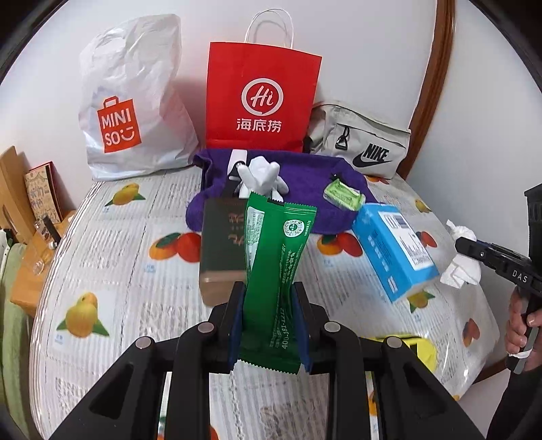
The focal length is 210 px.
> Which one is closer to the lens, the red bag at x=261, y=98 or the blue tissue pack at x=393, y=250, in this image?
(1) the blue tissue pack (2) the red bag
1
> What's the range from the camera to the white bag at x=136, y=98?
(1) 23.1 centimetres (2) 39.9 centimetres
1
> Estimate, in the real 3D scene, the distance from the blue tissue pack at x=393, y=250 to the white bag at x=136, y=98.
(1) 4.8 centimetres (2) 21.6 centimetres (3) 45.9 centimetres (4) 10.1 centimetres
3
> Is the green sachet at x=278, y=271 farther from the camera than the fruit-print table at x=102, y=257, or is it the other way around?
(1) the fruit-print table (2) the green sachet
1
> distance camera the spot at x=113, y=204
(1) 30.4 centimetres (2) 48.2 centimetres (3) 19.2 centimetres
1
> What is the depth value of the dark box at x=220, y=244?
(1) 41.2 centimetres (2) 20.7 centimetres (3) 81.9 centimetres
2
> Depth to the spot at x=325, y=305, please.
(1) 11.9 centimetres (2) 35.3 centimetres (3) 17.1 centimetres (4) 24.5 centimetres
4
